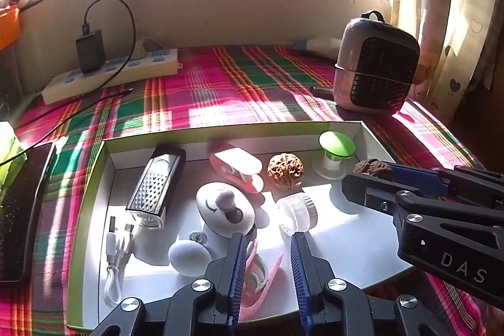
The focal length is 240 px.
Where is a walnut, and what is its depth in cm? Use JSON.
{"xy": [286, 168], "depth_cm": 17.9}
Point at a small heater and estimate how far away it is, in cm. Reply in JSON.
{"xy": [378, 55], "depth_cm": 24.1}
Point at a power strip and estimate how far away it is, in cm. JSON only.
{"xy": [162, 62], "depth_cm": 30.9}
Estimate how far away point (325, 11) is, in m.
0.458
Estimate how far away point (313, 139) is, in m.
0.222
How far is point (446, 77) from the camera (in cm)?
62.8
